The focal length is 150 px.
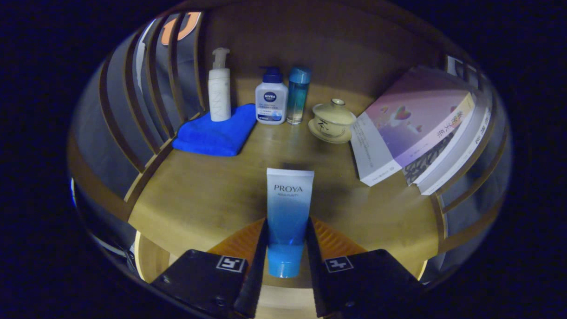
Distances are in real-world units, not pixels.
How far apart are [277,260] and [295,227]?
47 mm

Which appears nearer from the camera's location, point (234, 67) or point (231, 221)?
point (231, 221)

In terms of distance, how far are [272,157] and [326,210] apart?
0.119 meters

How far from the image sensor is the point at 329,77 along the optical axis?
23.7cm

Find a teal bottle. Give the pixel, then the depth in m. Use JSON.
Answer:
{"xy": [298, 94], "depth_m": 0.254}

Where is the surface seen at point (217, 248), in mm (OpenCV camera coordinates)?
(-46, 69, 76)

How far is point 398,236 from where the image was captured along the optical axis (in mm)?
130

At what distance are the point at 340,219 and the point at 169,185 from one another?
0.246 m

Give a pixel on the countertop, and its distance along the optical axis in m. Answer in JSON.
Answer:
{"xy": [198, 200], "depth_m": 0.165}

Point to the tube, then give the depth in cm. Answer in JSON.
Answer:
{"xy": [289, 209], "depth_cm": 12.1}

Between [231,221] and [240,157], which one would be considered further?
[240,157]

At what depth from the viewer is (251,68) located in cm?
24.7

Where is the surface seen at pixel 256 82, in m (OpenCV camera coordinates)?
(-0.060, -0.186, 0.272)

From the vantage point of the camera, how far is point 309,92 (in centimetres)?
27.2

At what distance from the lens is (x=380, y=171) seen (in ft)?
0.563

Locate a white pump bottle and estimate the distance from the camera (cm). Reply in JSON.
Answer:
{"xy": [219, 86], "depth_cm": 24.3}

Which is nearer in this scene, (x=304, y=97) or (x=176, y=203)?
(x=176, y=203)

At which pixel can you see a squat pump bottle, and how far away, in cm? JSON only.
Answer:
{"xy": [270, 99], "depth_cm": 24.9}

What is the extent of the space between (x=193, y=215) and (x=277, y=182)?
12.7 centimetres

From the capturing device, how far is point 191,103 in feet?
0.875

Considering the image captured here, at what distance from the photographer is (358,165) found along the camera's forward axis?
21.3cm

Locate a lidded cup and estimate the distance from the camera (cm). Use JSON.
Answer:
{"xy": [333, 119], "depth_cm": 22.9}

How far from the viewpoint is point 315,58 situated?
0.212 m
